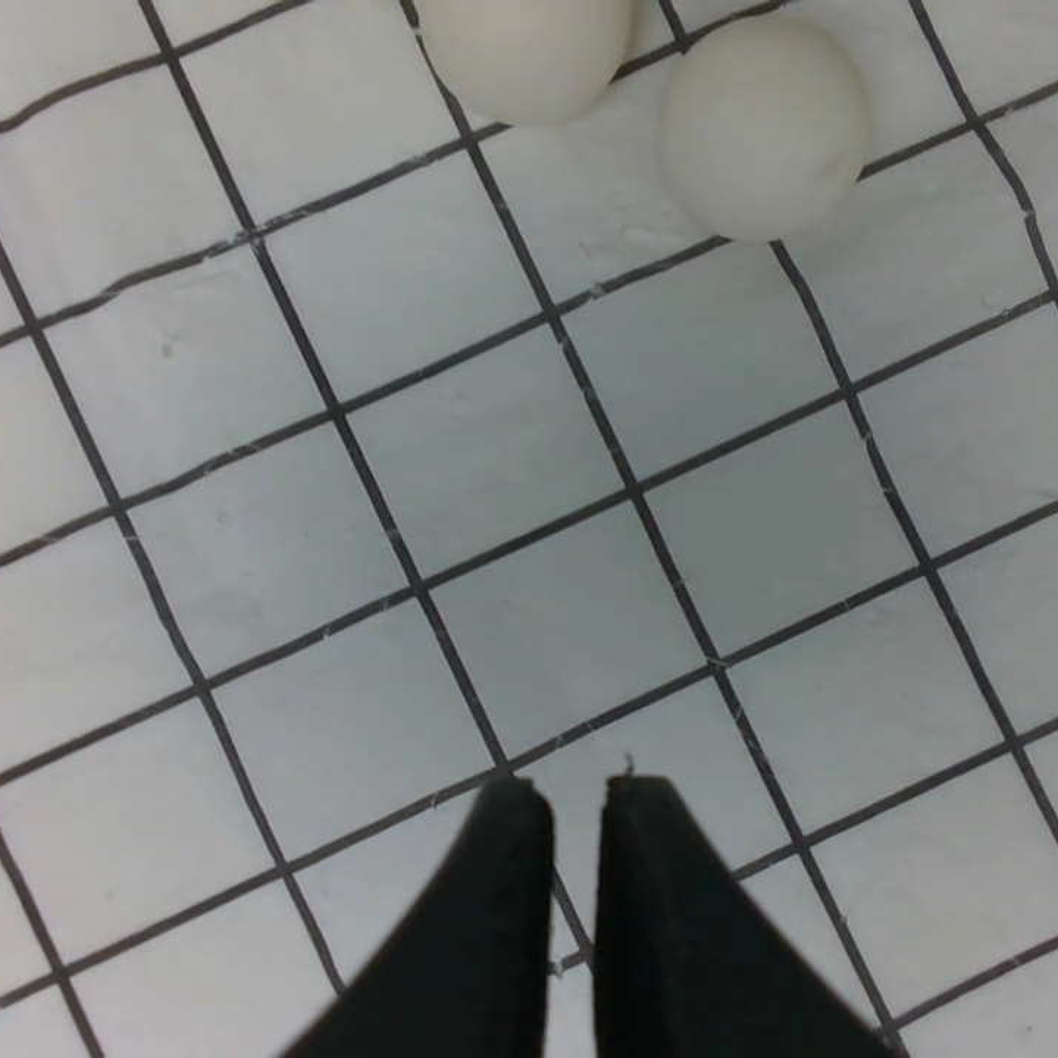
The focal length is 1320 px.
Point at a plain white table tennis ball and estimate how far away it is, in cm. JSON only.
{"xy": [761, 108], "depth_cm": 23.8}
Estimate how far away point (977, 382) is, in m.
0.268
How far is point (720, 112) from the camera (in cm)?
24.0
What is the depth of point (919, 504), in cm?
26.7
